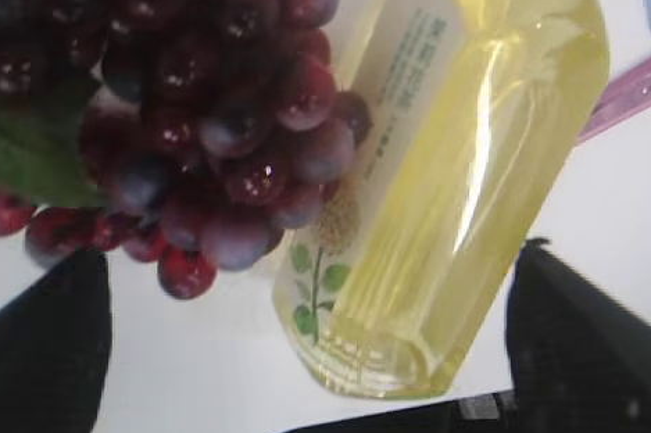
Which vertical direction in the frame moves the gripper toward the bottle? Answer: Up
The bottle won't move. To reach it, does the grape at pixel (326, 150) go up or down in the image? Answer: Up
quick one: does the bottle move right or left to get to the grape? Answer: Left
